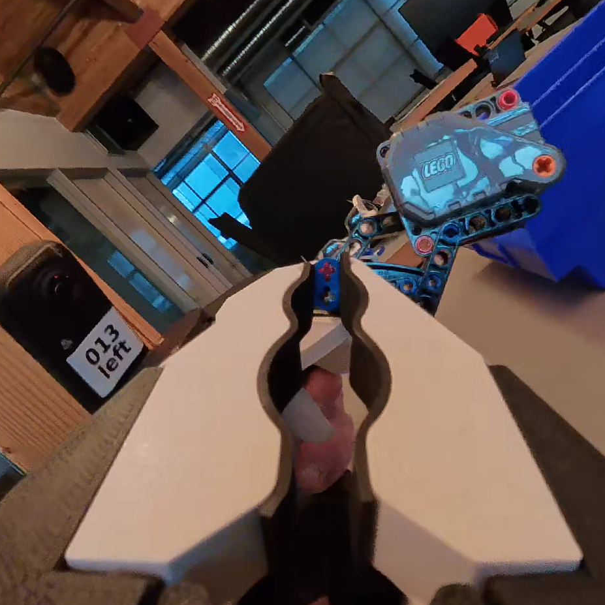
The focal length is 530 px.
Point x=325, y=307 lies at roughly 150 millimetres from the camera.
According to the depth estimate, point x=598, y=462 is 74 millimetres from the camera.
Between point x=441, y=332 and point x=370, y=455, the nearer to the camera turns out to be point x=370, y=455.
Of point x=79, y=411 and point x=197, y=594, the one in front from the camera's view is point x=197, y=594.
